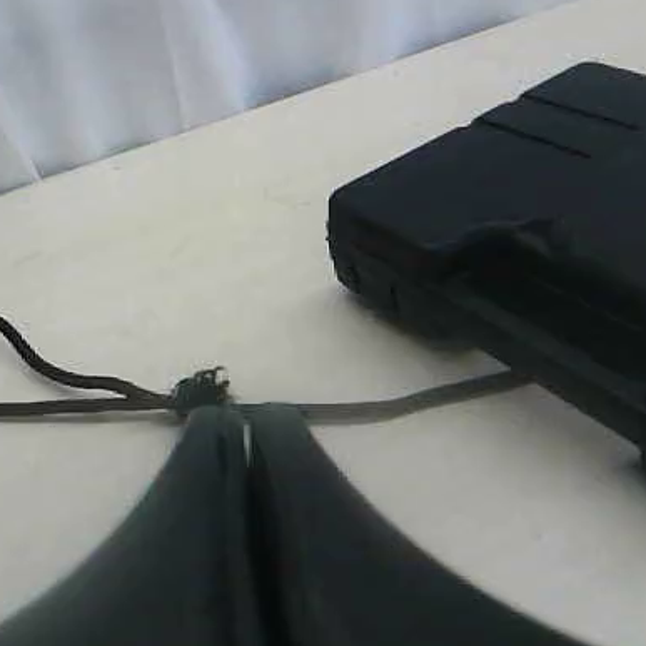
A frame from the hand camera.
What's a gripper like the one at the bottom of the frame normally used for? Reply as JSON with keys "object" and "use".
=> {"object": "gripper", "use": "grasping and holding objects"}
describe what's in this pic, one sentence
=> Dark gripper fingers are at a knotted dark cord on a pale surface, with a black plastic case-like object on the right and a white curtain-like cloth behind.
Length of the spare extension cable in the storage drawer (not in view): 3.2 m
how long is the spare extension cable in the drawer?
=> The spare extension cable is 3.2 m long.
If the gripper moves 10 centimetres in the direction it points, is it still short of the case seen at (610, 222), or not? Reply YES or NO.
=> YES.
